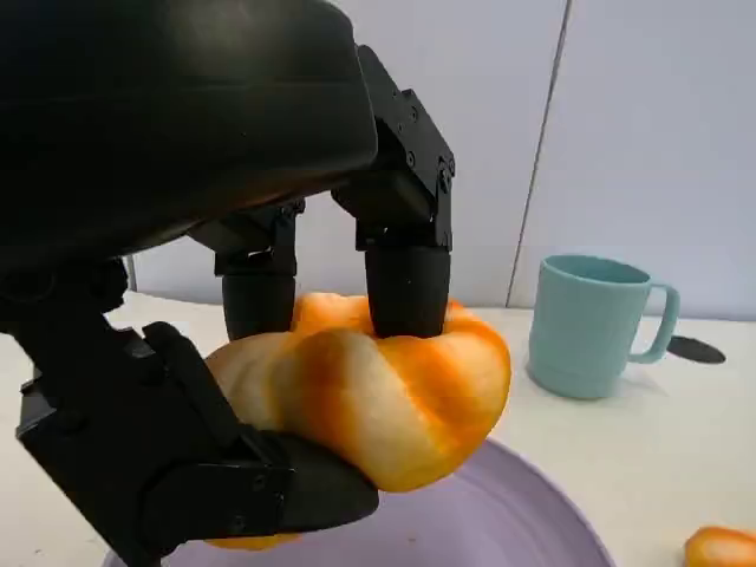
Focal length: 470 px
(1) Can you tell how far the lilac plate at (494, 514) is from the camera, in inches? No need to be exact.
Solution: 9 in
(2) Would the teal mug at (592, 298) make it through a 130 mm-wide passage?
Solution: yes
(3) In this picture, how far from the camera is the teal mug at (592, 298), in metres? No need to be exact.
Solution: 0.33 m
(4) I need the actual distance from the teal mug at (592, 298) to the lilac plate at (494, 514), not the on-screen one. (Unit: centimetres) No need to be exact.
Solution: 17 cm
